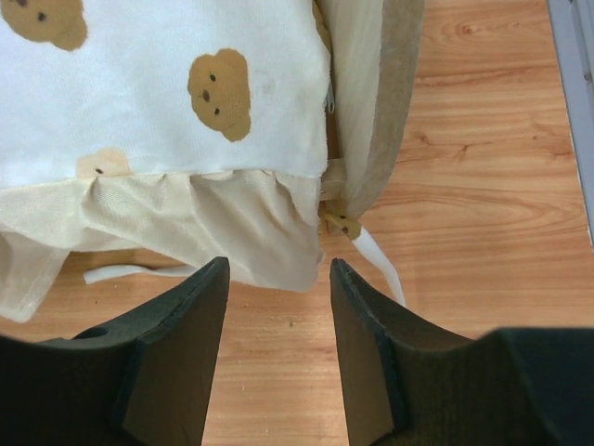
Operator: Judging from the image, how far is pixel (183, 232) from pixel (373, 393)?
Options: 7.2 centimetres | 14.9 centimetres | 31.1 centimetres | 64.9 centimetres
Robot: 14.9 centimetres
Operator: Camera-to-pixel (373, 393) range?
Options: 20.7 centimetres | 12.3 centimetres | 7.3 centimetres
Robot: 7.3 centimetres
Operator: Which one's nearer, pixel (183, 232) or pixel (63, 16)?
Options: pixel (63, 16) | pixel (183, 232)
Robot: pixel (63, 16)
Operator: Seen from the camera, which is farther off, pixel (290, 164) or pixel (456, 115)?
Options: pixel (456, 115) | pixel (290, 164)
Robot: pixel (456, 115)
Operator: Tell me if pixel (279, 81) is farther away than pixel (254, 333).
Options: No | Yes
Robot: No
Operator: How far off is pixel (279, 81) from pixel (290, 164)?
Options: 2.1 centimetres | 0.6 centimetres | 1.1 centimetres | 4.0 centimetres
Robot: 4.0 centimetres
